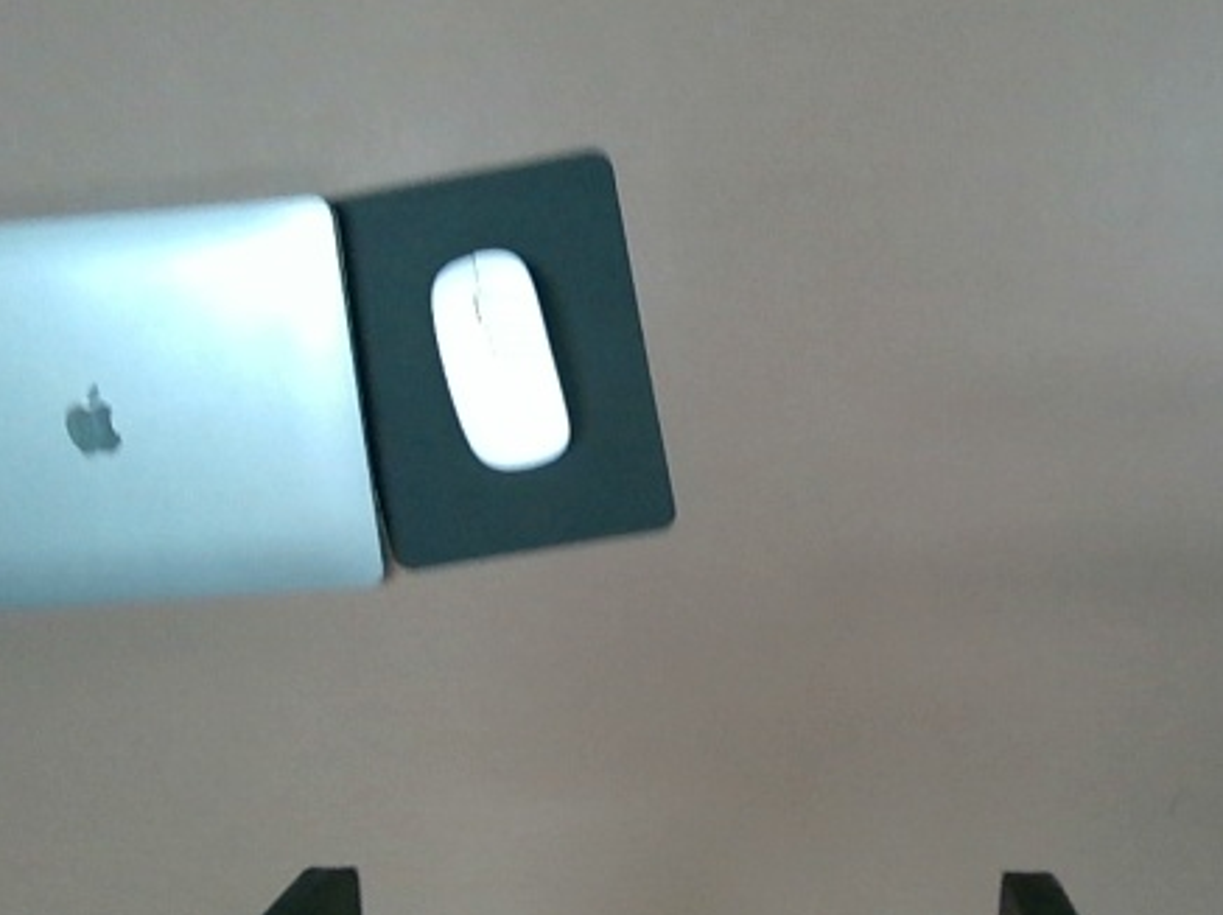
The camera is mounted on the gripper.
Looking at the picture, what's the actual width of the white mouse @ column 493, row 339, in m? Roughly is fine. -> roughly 0.06m
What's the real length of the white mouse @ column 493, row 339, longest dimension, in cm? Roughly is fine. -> roughly 12cm
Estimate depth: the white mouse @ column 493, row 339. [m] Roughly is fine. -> roughly 0.58m
